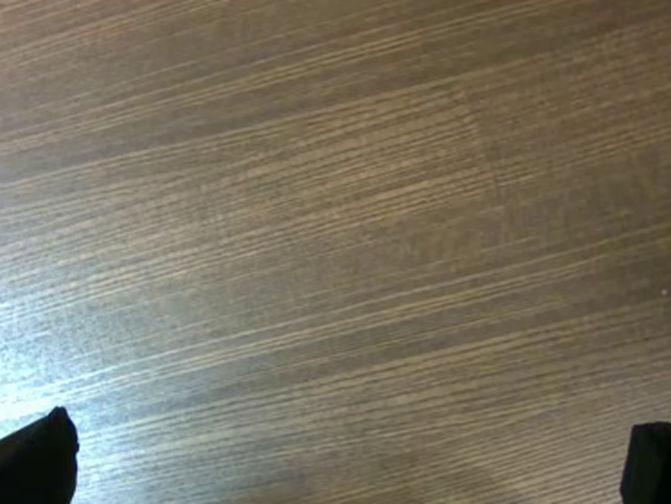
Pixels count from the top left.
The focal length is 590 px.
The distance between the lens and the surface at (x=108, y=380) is 11.0 inches.
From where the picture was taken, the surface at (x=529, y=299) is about 9.9 inches away.
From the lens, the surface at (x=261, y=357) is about 10.5 inches away.
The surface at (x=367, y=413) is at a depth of 10.1 inches.
